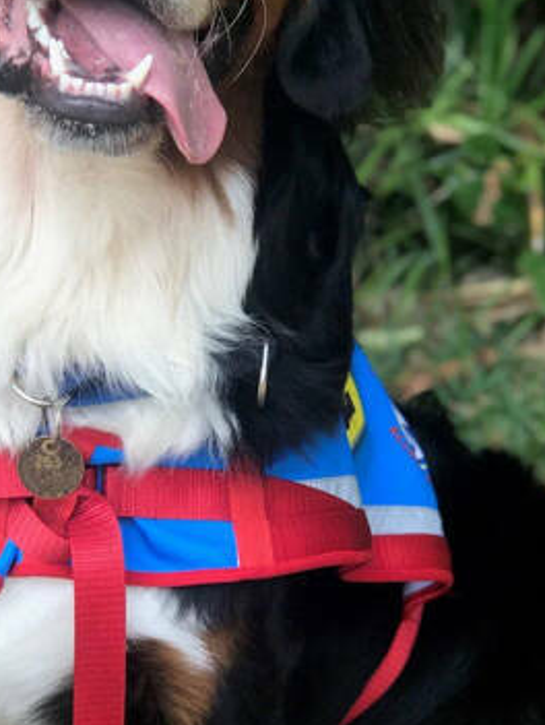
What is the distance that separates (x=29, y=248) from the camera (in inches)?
74.3

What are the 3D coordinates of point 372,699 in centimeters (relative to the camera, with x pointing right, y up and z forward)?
(12, -41, 220)

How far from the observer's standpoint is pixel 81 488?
1.84m

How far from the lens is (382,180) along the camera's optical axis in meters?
4.03

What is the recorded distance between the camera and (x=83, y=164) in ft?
6.08

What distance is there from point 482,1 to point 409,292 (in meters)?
0.64

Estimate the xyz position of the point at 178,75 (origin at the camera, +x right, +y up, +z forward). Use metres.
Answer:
(-0.09, 0.28, 1.82)

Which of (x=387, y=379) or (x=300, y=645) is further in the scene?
(x=387, y=379)

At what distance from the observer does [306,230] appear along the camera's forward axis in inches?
77.5

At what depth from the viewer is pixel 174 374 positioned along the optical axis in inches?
73.7

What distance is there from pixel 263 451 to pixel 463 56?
7.84 feet

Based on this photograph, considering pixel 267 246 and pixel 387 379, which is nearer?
pixel 267 246

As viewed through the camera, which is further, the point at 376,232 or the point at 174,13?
the point at 376,232

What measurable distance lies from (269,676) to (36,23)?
0.71 metres

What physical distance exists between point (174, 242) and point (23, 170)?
0.17 m

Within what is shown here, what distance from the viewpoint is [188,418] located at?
6.18 ft

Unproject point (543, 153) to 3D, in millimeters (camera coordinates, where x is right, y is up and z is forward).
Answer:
(577, 443, 3942)

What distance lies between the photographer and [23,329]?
188 cm

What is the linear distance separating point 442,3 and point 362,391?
0.47m

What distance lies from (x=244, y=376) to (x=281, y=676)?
33 centimetres

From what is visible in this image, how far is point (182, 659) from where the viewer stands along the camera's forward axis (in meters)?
1.83
